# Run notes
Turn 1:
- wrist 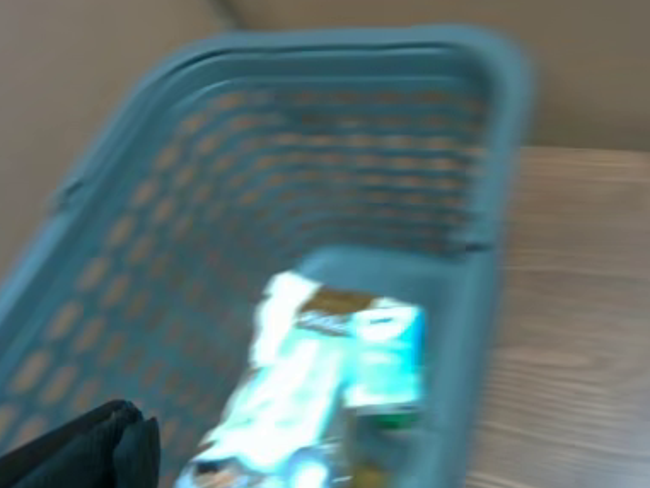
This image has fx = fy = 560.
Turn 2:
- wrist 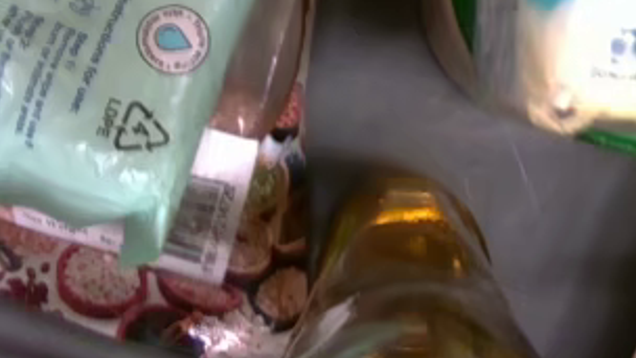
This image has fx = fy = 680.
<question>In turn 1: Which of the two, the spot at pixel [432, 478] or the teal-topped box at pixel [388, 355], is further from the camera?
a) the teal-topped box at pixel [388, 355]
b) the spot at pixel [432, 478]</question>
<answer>a) the teal-topped box at pixel [388, 355]</answer>
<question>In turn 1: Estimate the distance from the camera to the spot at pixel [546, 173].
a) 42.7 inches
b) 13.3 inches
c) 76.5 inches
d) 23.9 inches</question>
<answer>d) 23.9 inches</answer>
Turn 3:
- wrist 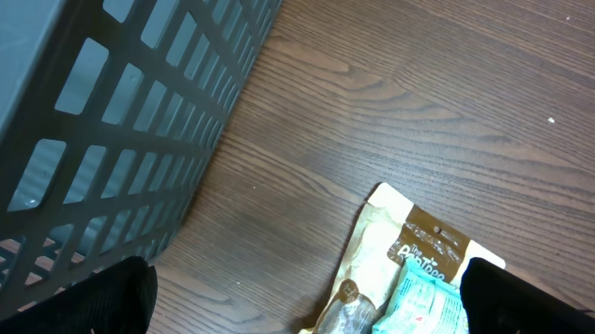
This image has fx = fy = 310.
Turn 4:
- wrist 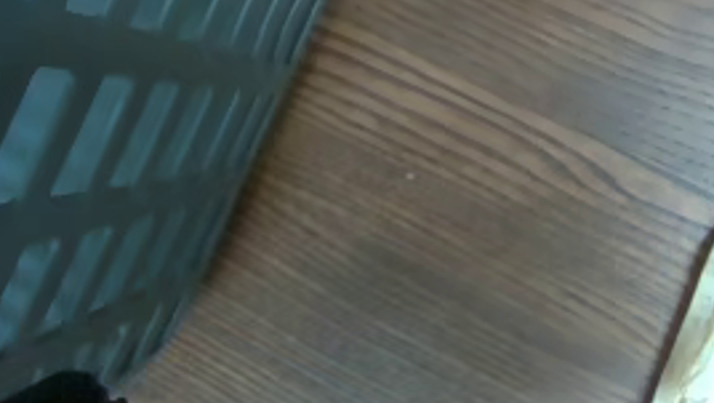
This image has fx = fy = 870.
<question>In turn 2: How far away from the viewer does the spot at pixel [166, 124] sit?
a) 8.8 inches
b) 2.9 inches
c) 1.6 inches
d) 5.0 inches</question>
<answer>d) 5.0 inches</answer>
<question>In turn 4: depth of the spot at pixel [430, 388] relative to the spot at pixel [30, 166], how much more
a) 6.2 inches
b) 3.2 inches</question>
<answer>a) 6.2 inches</answer>
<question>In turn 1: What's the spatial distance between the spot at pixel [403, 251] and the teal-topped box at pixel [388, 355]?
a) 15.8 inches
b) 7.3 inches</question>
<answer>b) 7.3 inches</answer>
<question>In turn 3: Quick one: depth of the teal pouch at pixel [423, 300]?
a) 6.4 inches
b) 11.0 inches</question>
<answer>b) 11.0 inches</answer>
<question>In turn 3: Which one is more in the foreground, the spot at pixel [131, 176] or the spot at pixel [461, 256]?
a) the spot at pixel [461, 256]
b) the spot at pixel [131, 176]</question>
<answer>b) the spot at pixel [131, 176]</answer>
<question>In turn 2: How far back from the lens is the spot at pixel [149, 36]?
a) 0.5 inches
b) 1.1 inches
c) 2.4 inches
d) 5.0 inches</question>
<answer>d) 5.0 inches</answer>
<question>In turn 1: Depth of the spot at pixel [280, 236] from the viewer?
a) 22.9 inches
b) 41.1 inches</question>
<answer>a) 22.9 inches</answer>
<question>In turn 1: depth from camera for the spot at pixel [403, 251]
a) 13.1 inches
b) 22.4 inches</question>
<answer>b) 22.4 inches</answer>
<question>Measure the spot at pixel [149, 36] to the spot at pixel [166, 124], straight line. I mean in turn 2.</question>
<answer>0.6 inches</answer>
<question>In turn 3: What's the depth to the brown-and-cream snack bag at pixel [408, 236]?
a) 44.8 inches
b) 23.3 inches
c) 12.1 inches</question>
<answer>c) 12.1 inches</answer>
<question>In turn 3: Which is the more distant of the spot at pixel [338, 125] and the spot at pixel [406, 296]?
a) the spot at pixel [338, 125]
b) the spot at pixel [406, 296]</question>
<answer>a) the spot at pixel [338, 125]</answer>
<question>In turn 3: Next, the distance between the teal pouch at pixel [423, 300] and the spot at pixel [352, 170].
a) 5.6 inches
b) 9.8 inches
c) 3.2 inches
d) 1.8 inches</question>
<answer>a) 5.6 inches</answer>
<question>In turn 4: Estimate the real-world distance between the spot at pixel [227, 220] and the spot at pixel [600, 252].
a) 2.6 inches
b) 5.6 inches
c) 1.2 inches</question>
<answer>b) 5.6 inches</answer>
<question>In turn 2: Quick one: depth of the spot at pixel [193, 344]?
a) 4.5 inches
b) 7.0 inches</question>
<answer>b) 7.0 inches</answer>
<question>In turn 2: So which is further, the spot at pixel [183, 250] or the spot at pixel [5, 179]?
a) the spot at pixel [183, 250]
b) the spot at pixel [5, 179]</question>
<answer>a) the spot at pixel [183, 250]</answer>
